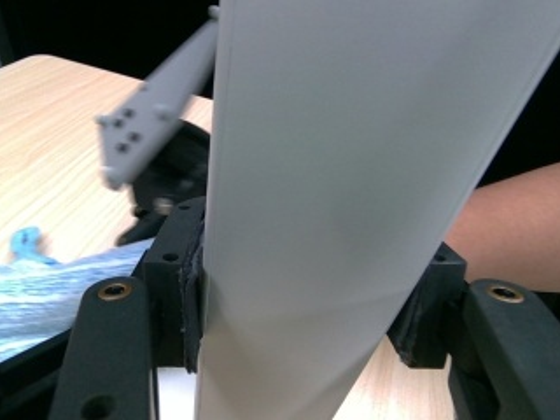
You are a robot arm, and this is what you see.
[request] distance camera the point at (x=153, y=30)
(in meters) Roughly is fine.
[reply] 1.13
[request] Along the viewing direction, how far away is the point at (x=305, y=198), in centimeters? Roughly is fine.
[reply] 7
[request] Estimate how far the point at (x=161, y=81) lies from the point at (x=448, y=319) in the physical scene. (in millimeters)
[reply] 154
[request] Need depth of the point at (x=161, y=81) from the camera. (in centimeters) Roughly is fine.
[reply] 17
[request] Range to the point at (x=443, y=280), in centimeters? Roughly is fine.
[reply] 8
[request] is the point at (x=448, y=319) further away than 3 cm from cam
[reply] yes
